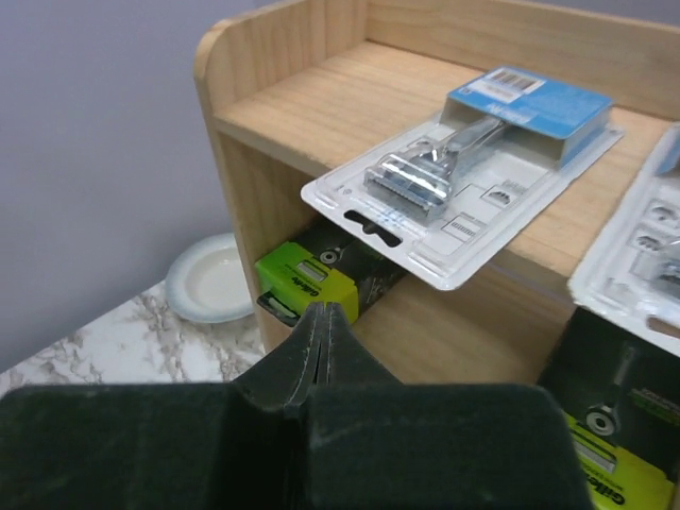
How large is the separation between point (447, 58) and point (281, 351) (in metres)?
0.338

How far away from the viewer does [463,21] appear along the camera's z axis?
13.15 inches

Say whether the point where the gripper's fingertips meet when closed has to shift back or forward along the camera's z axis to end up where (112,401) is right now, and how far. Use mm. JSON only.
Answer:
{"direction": "back", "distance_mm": 116}

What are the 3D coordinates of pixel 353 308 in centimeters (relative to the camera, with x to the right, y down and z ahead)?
(1.0, 5.0, 40.8)

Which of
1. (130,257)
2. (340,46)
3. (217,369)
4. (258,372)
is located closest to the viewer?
(258,372)

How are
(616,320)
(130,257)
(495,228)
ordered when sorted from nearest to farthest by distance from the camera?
(616,320), (495,228), (130,257)

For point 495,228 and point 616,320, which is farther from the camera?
point 495,228

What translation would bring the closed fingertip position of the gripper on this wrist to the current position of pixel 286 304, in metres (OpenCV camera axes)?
(-0.049, 0.026, 0.259)

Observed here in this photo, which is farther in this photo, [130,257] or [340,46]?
[130,257]

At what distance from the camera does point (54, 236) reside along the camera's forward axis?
61.6 centimetres

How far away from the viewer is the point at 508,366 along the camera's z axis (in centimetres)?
39.2

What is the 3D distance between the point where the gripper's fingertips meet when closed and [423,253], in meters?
0.069

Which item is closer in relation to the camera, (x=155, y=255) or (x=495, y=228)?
(x=495, y=228)

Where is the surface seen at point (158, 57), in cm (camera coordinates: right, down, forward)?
(-26.4, -28.6, 59.2)

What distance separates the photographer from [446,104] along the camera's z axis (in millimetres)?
272

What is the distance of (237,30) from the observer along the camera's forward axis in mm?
288

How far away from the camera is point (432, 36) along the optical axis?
35.5 cm

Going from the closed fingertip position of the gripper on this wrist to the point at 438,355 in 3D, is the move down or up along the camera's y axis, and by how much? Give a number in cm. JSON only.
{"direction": "down", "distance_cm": 7.5}

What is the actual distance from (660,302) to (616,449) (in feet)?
0.566

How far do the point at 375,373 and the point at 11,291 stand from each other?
728 mm

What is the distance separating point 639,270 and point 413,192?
0.355 feet

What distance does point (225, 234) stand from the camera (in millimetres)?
794

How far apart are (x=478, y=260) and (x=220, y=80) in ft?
0.728

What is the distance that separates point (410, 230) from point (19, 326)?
0.708 metres

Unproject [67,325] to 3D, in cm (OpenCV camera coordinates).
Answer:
(-47.0, 11.7, 70.4)

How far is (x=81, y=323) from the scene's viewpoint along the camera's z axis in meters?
0.719

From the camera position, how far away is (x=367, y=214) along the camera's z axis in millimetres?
216
